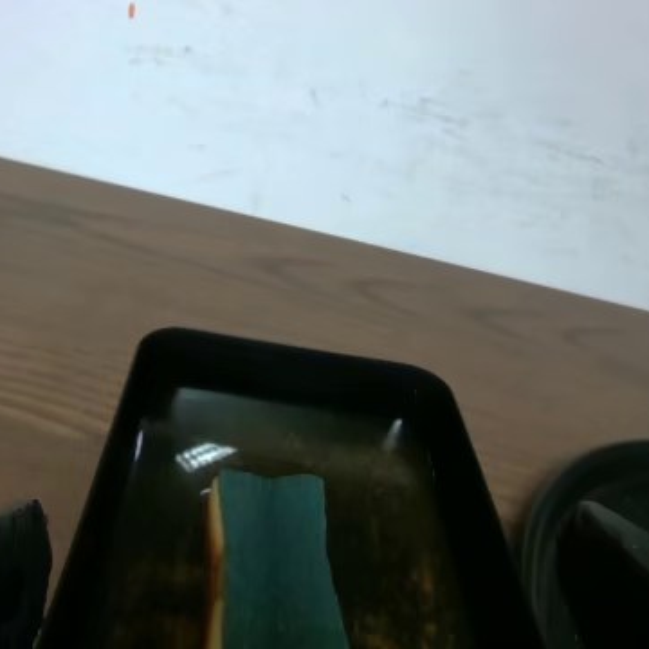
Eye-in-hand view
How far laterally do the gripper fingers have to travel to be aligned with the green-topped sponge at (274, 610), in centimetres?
Left 1.1 cm
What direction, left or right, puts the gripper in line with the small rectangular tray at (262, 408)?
Left
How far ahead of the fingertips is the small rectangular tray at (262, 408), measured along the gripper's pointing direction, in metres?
0.229 m
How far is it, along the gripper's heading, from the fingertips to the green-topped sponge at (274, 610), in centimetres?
8.2 cm
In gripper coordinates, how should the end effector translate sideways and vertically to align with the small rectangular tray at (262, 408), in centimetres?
Left 2.7 cm / down 13.0 cm
